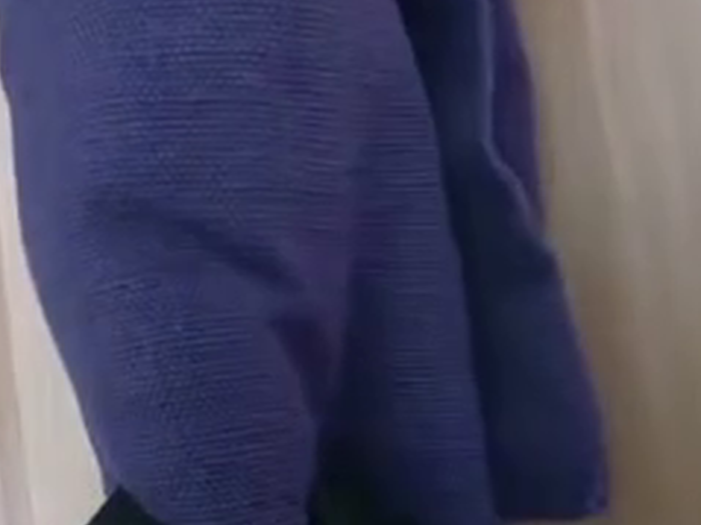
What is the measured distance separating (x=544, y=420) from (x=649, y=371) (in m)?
0.011

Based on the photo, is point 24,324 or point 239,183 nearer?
point 239,183

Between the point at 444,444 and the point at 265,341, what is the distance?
2.4 centimetres

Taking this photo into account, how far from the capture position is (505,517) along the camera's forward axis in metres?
0.108

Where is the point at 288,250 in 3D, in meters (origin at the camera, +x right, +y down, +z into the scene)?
(-0.007, -0.001, 0.101)

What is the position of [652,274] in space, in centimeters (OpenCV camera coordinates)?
(2.9, 0.1, 10.0)

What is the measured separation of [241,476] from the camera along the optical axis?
3.59 inches

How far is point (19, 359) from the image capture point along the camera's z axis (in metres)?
0.136

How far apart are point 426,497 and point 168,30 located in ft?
0.187

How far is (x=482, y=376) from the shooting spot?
0.109 m

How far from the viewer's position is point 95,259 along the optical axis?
9.6cm

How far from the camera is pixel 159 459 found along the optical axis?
9.1 cm

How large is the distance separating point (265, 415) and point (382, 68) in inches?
1.57

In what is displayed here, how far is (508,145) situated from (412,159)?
1.0cm

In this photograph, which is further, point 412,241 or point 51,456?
point 51,456

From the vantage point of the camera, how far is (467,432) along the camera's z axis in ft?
0.352

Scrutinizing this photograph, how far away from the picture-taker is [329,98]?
104mm

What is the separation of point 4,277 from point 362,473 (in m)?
0.064

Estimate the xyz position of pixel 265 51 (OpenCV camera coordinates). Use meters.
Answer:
(-0.009, -0.022, 0.102)

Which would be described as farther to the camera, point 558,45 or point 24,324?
point 24,324

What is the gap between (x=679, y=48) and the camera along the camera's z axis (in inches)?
3.92
